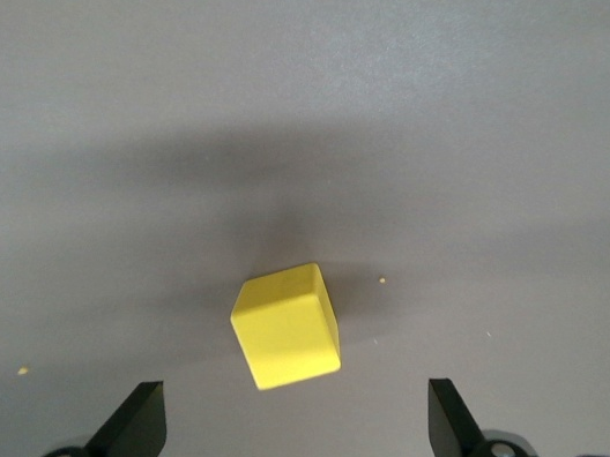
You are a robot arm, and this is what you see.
In which direction and by how much should the end effector translate sideways to align with the yellow block? I need it in mm.
=> 11 mm left
Along the approach direction, how far is the yellow block past the fingertips? I need it in mm.
=> ~76 mm
